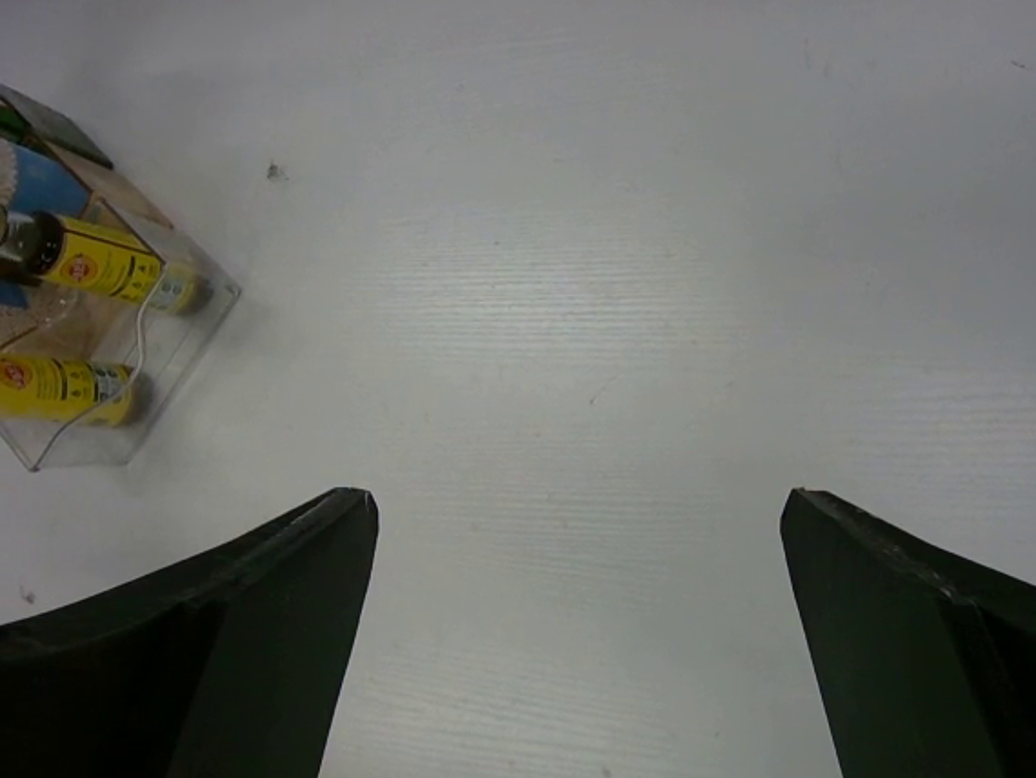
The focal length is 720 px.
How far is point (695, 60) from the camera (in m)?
0.39
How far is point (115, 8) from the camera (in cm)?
53.3
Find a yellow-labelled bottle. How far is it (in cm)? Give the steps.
Position in the image: (42, 388)
Opposite edges: (68, 420), (74, 361)
Span in pixels = √((74 - 68)² + (420 - 361)²) = 59 px
Real span ≈ 3.7 cm
Depth = focal length × real span / span in pixels = 720 × 3.7 / 59 = 45.2 cm
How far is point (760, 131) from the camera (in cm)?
37.3
